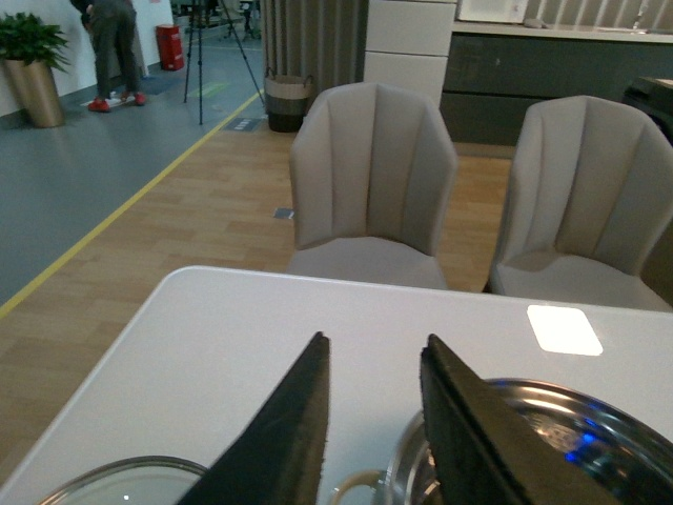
pixel (x=547, y=435) / pixel (x=624, y=142) distance (m):
1.161
closest between pixel (x=430, y=350) and pixel (x=624, y=142):
pixel (x=430, y=350)
pixel (x=434, y=218) z distance from camera (m):
1.255
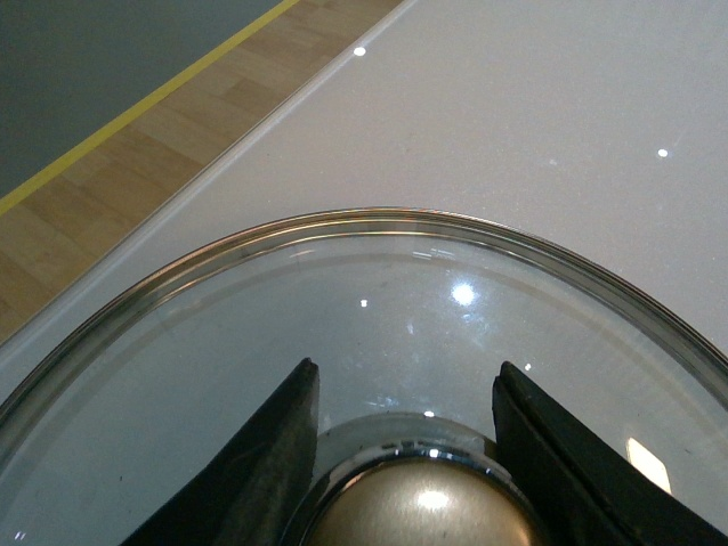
pixel (x=727, y=290) / pixel (x=338, y=169) distance (m):
0.156
closest between pixel (x=486, y=136) and pixel (x=727, y=290):
pixel (x=727, y=290)
pixel (x=388, y=135) z distance from camera (m):
0.216
